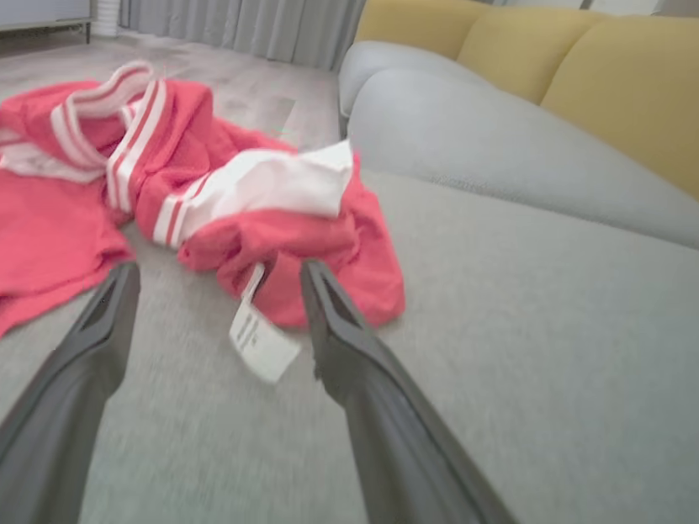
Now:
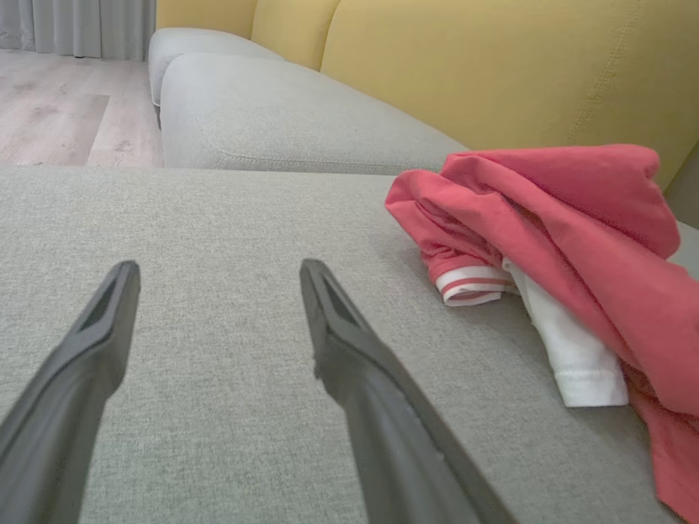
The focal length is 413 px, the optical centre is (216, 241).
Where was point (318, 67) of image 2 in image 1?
[538, 101]
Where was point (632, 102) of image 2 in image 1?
out of view
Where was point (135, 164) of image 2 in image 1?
hidden
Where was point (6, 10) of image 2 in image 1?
[217, 9]
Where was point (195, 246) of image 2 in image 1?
[448, 250]
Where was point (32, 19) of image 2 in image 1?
[237, 19]
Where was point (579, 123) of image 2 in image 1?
out of view
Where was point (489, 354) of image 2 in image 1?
out of view
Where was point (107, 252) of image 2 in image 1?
hidden
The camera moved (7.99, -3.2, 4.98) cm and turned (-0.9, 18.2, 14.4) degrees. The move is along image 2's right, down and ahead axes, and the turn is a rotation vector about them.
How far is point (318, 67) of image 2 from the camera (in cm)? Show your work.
Same point in image 1: (538, 101)
Lens distortion: too large to triangulate
Estimated depth ≈ 166.7 cm
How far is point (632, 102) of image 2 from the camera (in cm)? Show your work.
Same point in image 1: out of view, so can't triangulate
Estimated depth ≈ 62.4 cm
